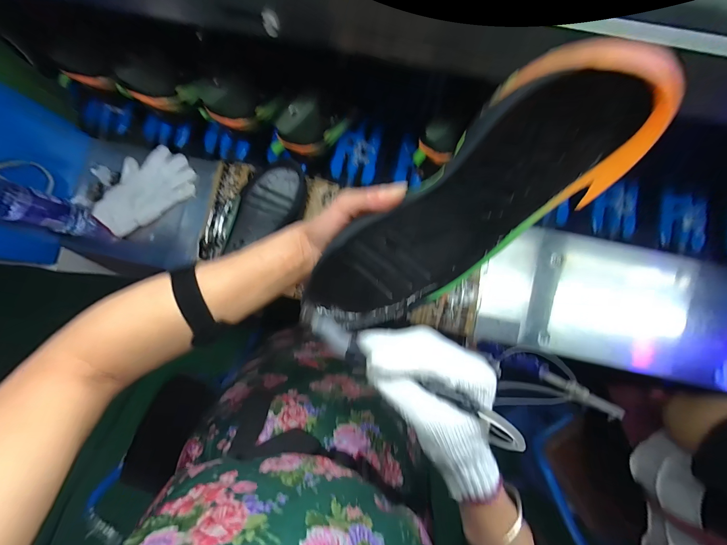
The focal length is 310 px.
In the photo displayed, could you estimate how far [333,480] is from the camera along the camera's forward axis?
0.25 metres

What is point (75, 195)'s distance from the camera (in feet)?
2.11

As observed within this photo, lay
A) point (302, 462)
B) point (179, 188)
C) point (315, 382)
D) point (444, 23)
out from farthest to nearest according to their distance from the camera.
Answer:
point (179, 188)
point (444, 23)
point (315, 382)
point (302, 462)

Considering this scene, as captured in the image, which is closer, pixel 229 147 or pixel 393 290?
pixel 393 290

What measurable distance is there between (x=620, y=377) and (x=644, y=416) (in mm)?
143

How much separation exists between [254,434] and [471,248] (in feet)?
1.02

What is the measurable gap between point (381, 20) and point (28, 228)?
0.76 metres

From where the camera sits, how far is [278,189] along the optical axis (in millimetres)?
602

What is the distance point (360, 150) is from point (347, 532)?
63.9 cm

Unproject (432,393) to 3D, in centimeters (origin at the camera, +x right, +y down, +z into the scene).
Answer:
(5.4, 9.6, 24.6)

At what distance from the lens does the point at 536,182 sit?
0.23 metres

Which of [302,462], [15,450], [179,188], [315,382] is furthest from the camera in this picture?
[179,188]

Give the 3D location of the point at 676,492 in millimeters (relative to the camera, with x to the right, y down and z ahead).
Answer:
(549, 388, 549)

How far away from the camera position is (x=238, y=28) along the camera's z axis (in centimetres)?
49.7

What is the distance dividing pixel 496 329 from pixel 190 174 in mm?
694

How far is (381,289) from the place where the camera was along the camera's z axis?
1.013 ft

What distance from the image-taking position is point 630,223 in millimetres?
679

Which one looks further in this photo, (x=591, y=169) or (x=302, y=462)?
(x=302, y=462)

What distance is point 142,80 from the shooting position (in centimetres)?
58.2

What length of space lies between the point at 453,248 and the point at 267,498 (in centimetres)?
23.4

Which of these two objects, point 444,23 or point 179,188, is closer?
point 444,23

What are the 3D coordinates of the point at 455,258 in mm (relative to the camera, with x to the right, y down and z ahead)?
(82, -13, 279)

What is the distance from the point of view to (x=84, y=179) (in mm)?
650
